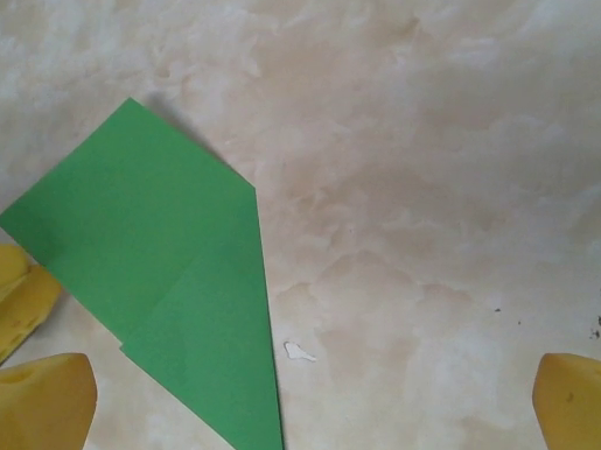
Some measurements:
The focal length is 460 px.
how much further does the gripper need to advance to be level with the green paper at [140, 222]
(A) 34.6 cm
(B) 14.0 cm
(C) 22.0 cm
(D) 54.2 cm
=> (B)
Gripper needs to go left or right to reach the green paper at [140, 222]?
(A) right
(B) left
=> (B)
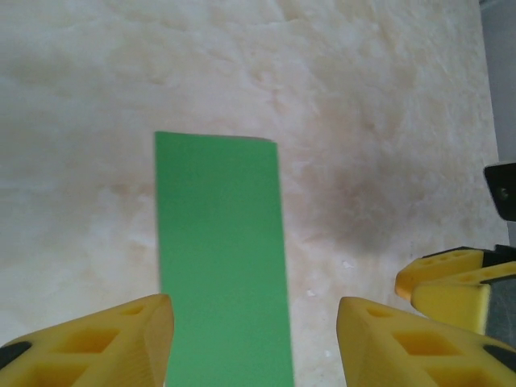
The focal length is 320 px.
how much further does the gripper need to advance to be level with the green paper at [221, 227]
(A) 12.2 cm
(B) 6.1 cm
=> (A)
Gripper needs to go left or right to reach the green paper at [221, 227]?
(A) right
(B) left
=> (B)
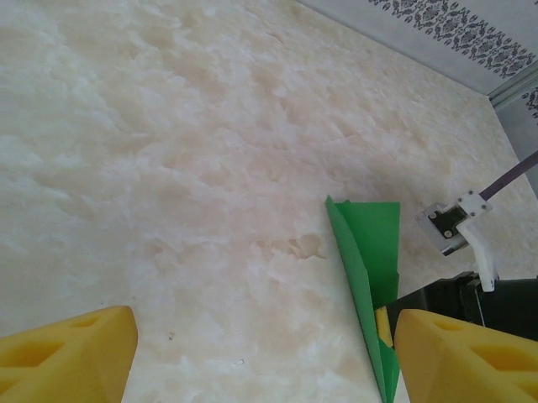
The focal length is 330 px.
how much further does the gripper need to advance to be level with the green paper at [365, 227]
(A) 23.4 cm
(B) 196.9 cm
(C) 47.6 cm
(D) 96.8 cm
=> (A)
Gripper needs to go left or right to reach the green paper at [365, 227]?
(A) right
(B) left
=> (A)
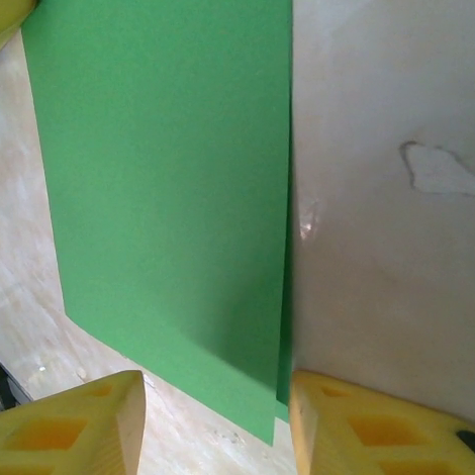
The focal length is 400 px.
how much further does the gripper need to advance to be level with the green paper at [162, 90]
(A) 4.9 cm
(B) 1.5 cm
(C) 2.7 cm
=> (C)
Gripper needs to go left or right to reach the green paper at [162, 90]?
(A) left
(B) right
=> (A)
